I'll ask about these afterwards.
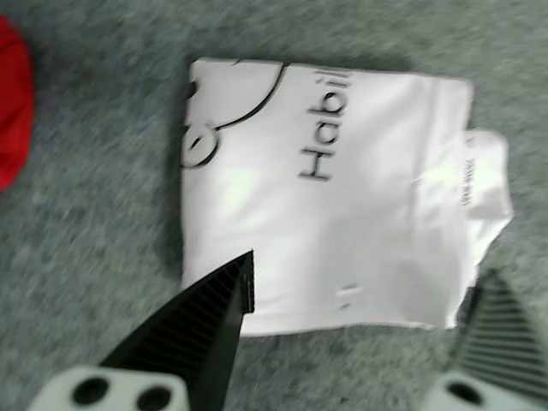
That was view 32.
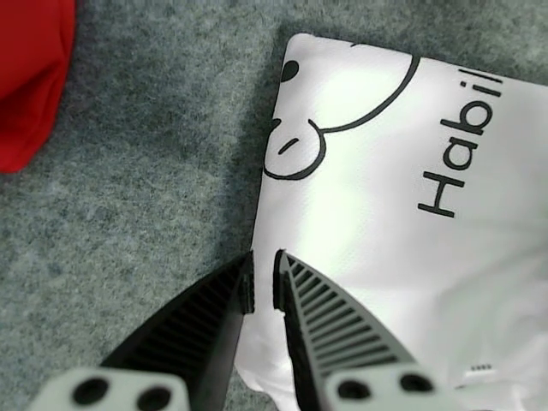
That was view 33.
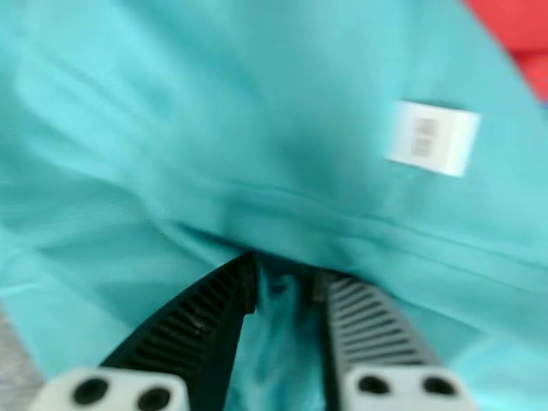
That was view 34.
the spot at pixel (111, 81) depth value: 5.0 inches
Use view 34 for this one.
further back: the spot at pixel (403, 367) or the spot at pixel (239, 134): the spot at pixel (239, 134)
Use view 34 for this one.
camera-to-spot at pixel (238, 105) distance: 4.8 inches
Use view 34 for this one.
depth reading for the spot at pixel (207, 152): 5.0 inches
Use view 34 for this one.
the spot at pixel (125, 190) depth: 5.3 inches
